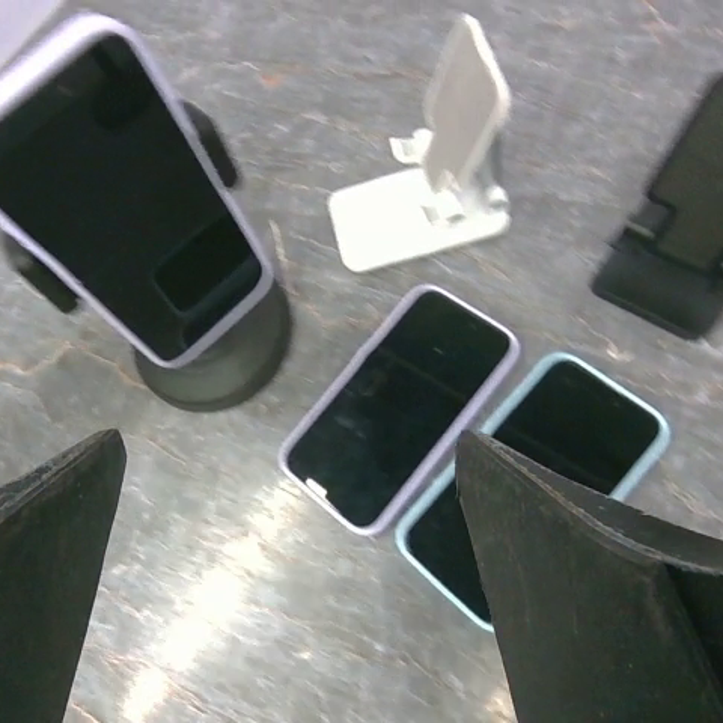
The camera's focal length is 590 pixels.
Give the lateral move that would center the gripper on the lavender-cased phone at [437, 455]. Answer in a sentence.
With respect to the gripper tips, the lateral displacement of the lavender-cased phone at [437, 455] is 8 centimeters to the right.
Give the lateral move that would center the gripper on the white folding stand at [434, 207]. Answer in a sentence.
With respect to the gripper tips, the lateral displacement of the white folding stand at [434, 207] is 9 centimeters to the right.
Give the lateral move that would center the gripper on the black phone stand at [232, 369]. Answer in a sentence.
With respect to the gripper tips, the lateral displacement of the black phone stand at [232, 369] is 4 centimeters to the left.
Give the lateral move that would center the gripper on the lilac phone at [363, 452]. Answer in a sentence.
With respect to the gripper tips, the lateral displacement of the lilac phone at [363, 452] is 4 centimeters to the right.
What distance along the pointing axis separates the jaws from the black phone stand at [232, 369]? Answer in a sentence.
The black phone stand at [232, 369] lies ahead of the gripper tips, along the gripper axis, by 16 centimeters.
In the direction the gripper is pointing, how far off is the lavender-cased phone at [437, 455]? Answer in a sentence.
The approach-axis offset between the TCP and the lavender-cased phone at [437, 455] is 10 centimeters.
